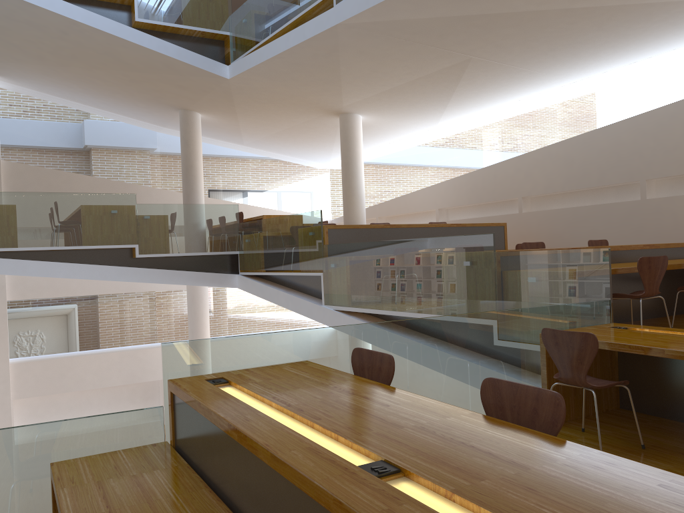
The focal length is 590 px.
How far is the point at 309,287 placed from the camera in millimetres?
8320

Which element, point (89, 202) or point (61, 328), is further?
point (61, 328)

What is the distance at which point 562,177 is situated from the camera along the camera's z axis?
911cm

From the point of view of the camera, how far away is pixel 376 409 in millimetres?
2181

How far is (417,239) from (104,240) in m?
5.00

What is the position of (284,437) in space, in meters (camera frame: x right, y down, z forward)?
(-0.18, 0.58, 1.88)

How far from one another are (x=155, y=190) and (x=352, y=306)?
26.2ft

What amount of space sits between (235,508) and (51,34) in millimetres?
9312

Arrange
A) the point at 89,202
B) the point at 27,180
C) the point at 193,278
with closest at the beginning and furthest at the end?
the point at 89,202
the point at 193,278
the point at 27,180

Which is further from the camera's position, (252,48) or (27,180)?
(27,180)

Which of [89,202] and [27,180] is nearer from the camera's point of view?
[89,202]

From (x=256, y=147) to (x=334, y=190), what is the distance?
234 cm

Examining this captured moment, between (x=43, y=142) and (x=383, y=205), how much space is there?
7.43m

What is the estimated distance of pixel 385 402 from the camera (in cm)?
227

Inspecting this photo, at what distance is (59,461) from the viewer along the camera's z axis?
8.82ft

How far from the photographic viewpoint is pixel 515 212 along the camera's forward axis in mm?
10275

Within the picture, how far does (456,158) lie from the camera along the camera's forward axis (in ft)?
37.5

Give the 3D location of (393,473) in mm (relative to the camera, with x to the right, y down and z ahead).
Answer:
(137, 575, 1571)

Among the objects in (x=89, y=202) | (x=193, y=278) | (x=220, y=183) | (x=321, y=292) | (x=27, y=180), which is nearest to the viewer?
(x=321, y=292)

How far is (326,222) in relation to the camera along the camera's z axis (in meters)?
11.5

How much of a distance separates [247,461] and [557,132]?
8.64m

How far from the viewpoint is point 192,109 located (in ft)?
38.8

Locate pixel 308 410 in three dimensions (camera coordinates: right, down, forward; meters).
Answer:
(-0.12, 0.57, 2.20)
